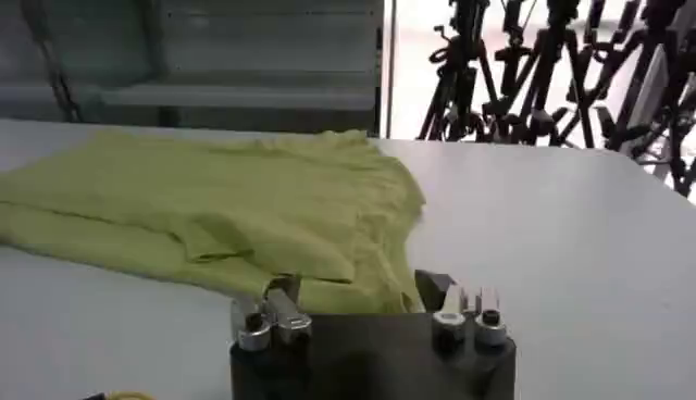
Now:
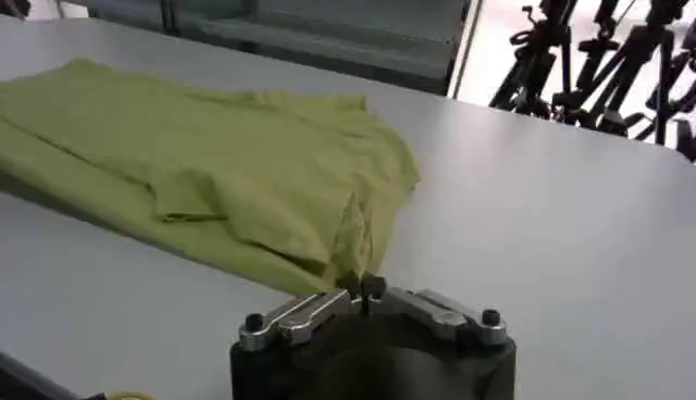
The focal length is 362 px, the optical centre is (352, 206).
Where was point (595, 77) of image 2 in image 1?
[516, 82]
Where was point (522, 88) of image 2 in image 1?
[452, 103]
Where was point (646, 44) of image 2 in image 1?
[553, 44]
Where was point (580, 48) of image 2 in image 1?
[496, 58]
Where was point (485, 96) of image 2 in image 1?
[418, 117]
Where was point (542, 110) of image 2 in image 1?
[474, 121]
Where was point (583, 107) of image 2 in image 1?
[512, 111]
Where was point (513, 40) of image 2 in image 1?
[433, 59]
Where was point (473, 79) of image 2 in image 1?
[402, 104]
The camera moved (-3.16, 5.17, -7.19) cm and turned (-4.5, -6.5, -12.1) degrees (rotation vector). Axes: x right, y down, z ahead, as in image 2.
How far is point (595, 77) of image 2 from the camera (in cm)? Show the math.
Match in image 1: (516, 82)
Lens distortion: small
Without the rotation = (516, 82) rotated by (4.5, 6.5, 12.1) degrees = (602, 86)
Disparity in y = 86 − 77 = 9 px, too small to triangulate
Depth by eye ≈ 109.4 cm
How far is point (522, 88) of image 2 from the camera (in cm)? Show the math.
Match in image 1: (452, 103)
Lens distortion: small
Without the rotation = (452, 103) rotated by (4.5, 6.5, 12.1) degrees = (525, 96)
Disparity in y = 96 − 88 = 8 px, too small to triangulate
Depth by eye ≈ 110.4 cm
